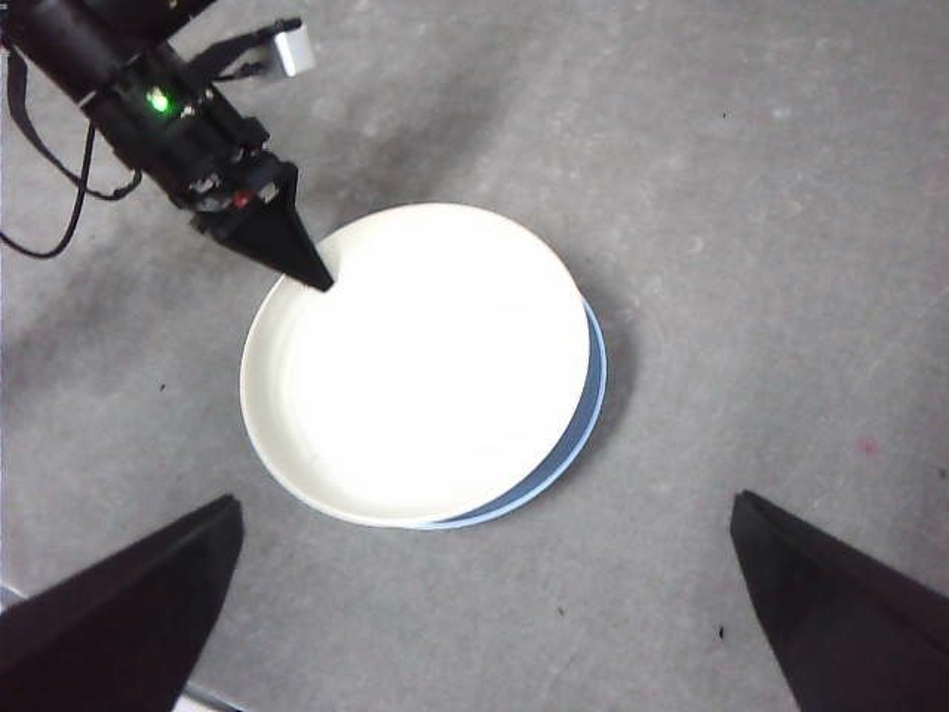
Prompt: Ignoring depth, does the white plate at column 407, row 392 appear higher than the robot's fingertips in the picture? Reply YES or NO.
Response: YES

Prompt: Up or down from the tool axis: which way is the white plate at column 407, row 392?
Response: down

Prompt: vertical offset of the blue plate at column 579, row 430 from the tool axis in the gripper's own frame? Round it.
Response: down by 11 centimetres

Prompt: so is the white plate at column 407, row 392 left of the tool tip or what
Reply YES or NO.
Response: YES

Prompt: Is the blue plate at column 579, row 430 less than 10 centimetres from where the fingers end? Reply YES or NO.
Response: NO

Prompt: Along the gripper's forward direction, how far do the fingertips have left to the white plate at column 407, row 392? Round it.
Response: 27 centimetres

